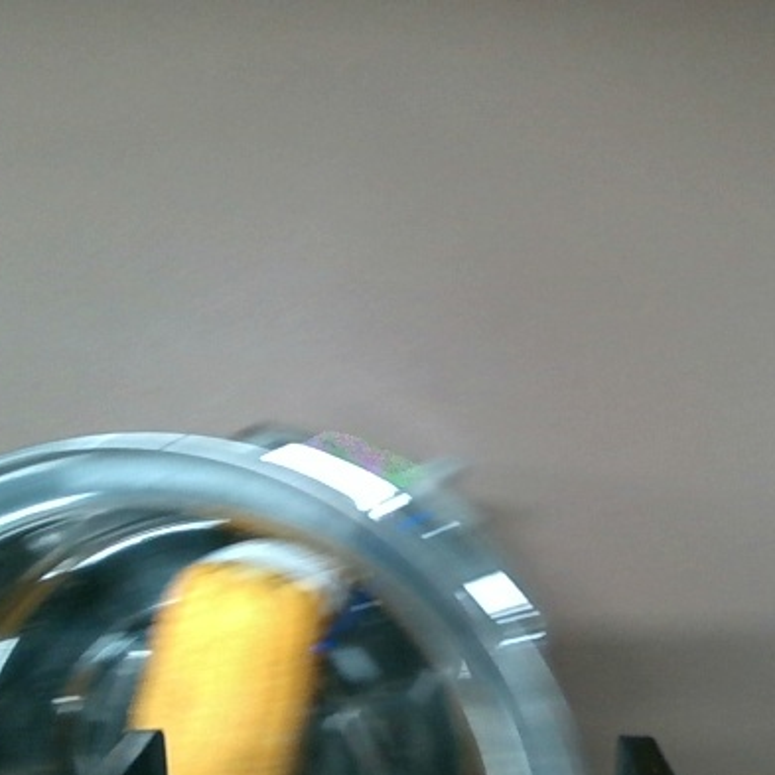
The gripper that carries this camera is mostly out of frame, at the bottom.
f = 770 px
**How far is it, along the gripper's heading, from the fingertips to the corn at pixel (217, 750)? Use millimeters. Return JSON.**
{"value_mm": 81}

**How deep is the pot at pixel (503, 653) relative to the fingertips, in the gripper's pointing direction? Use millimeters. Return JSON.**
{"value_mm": 35}

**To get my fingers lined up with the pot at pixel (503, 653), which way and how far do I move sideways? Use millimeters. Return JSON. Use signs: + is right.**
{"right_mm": 25}

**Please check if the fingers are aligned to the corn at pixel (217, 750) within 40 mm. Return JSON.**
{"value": false}

